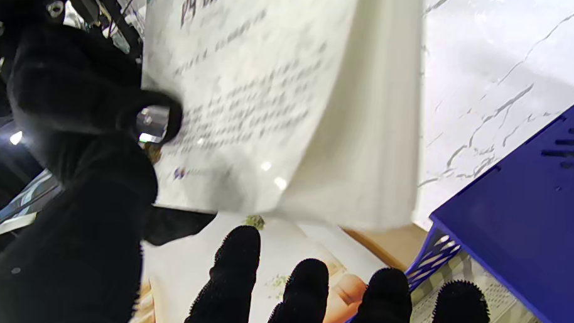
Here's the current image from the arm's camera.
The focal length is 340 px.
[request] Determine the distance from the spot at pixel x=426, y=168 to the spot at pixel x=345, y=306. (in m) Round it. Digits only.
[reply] 0.37
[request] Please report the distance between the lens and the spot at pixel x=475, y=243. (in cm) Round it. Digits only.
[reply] 18
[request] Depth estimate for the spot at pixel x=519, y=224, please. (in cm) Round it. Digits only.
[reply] 18
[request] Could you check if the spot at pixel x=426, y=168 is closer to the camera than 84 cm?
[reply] yes
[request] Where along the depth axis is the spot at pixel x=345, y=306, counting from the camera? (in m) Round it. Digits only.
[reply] 0.65
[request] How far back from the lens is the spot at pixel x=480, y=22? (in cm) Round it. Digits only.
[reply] 25
